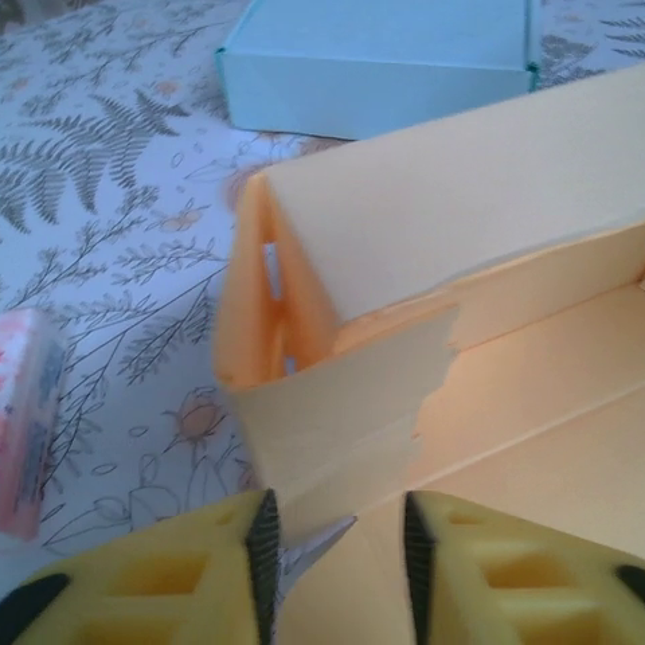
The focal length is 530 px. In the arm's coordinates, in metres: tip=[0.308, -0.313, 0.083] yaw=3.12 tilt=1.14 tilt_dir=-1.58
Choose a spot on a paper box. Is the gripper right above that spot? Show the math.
Paper box: pixel (516, 321)
Where the gripper would land: (348, 597)
Offset right in the picture: about 0.063 m
Offset up in the picture: about 0.087 m
Picture right, in the arm's axes = (cos(yaw), sin(yaw)) = (cos(3.12), sin(3.12)) = (-1.000, 0.022)
Picture up, in the arm's axes = (-sin(yaw), cos(yaw)) = (-0.022, -1.000)
Move = offset right * picture right + offset up * picture up = 0.063 * (-1.000, 0.022) + 0.087 * (-0.022, -1.000) = (-0.065, -0.086) m
Goal = tip + move = (0.308, -0.313) + (-0.065, -0.086) = (0.243, -0.399) m
Distance to move = sqrt((-0.065)^2 + (-0.086)^2) = 0.108 m
Lined up (within 0.02 m)? 0.108 >= 0.02, so no
